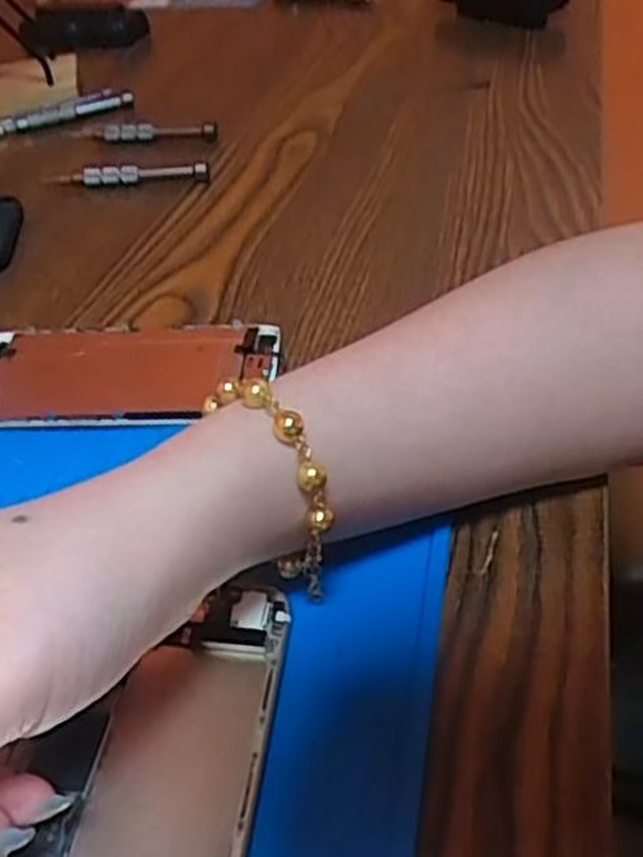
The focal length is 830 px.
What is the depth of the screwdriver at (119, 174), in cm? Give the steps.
Opposite edges: (48, 179), (210, 171)
Actual span across the view ≈ 9.6 cm
Span in the image = sqrt((210 - 48)^2 + (179 - 171)^2) = 162 px
Distance = focal length * actual span / span in the image = 830 * 9.6 / 162 = 49.2 cm
